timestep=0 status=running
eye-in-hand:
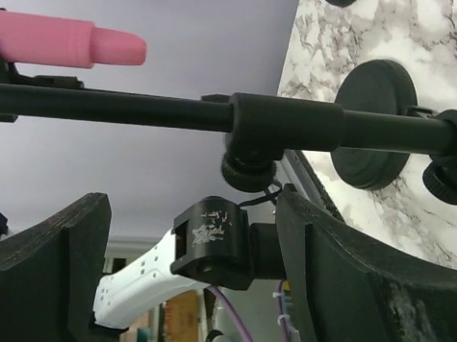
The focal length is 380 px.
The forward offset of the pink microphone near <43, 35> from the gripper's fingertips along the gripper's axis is 13.3 cm.
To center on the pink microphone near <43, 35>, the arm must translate left.
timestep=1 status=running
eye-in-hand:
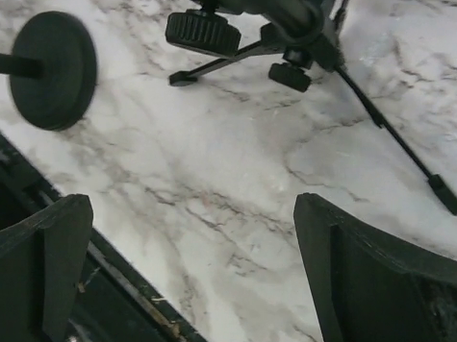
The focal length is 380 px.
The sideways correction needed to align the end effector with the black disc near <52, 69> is 13.0 cm left.
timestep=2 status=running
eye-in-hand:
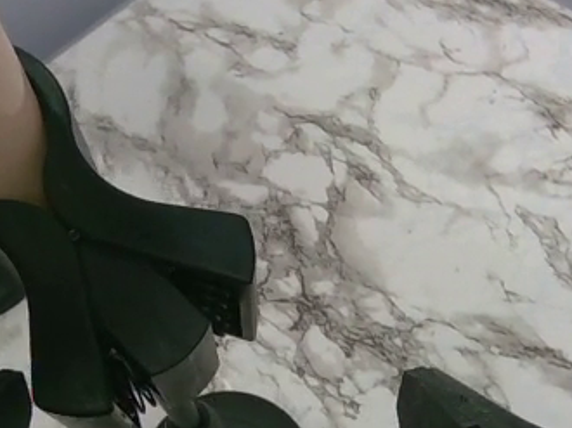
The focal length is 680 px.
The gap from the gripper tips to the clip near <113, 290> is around 3.2 cm.
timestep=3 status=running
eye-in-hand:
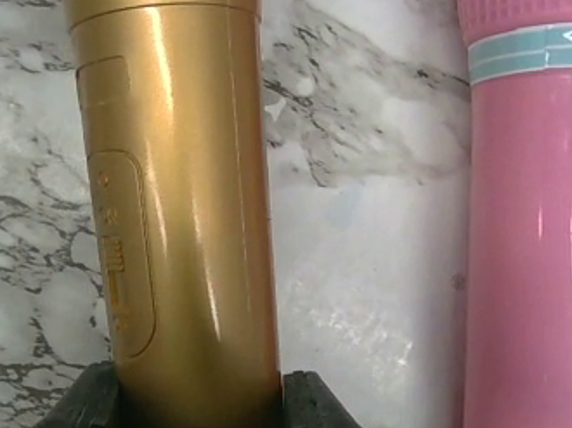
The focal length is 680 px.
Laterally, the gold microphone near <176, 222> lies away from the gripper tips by 0.5 cm left.
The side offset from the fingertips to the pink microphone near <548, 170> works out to 7.2 cm right.
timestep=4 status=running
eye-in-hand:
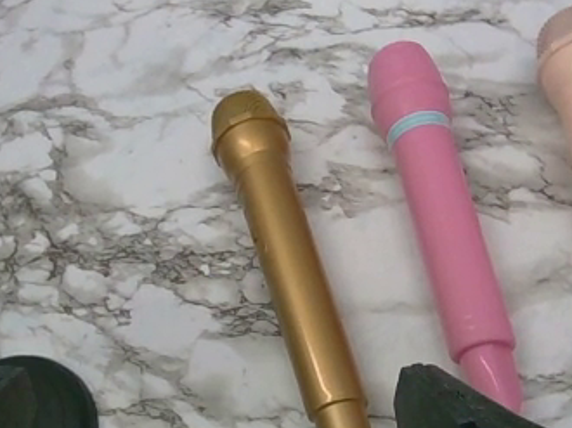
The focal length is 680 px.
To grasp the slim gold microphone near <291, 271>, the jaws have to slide right.
